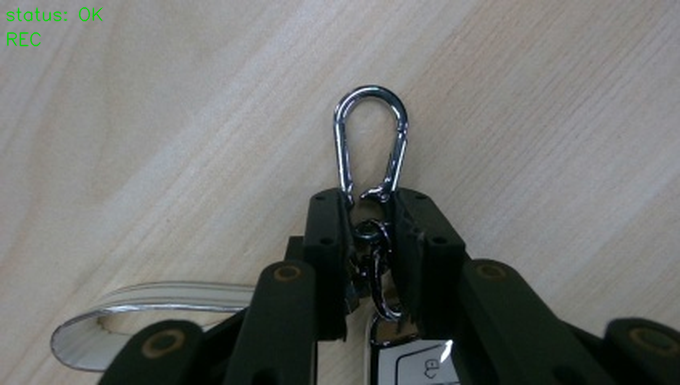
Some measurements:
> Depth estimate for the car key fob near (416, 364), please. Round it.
Maybe 3 inches.
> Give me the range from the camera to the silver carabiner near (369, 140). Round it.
Roughly 4 inches from the viewpoint.
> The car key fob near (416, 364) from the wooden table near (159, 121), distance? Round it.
Around 4 inches.
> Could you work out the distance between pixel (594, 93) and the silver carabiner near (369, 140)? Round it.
Around 3 inches, point to point.
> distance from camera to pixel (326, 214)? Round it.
Depth: 3 inches.
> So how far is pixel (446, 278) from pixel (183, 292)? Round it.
Approximately 3 inches.
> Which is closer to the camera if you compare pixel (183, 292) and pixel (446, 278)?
Pixel (446, 278) is closest.
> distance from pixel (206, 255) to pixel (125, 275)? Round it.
Approximately 1 inch.
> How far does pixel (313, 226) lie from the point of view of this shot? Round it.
It's roughly 3 inches from the lens.
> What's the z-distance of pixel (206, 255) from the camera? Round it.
Depth: 5 inches.
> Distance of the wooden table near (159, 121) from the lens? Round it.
4 inches from the camera.
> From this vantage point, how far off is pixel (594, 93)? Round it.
4 inches from the camera.
